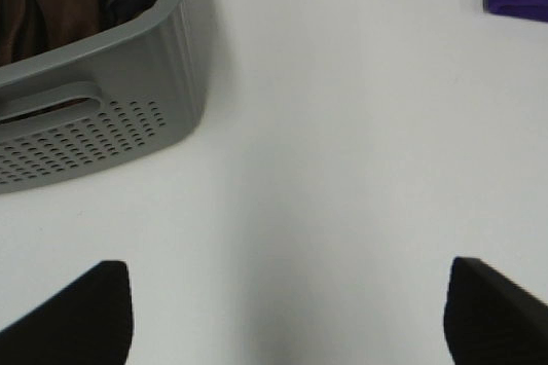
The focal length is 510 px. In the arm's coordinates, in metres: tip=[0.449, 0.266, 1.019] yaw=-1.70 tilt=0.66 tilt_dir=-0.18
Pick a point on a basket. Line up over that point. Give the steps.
Basket: at (85, 134)
Spot straight below the gripper: (263, 309)
Offset right in the picture ≈ -0.128 m
Offset up in the picture ≈ 0.114 m
Picture right, in the arm's axes = (cos(yaw), sin(yaw)) = (cos(-1.70), sin(-1.70)) = (-0.129, -0.992)
Picture up, in the arm's axes = (-sin(yaw), cos(yaw)) = (0.992, -0.129)
Move = offset right × picture right + offset up × picture up = -0.128 × (-0.129, -0.992) + 0.114 × (0.992, -0.129) = (0.130, 0.112) m
New position = tip + move = (0.449, 0.266) + (0.130, 0.112) = (0.579, 0.378) m
Distance to move = √(0.130² + 0.112²) = 0.172 m
Lined up before the move (within 0.02 m)? 0.172 ≥ 0.02, so no
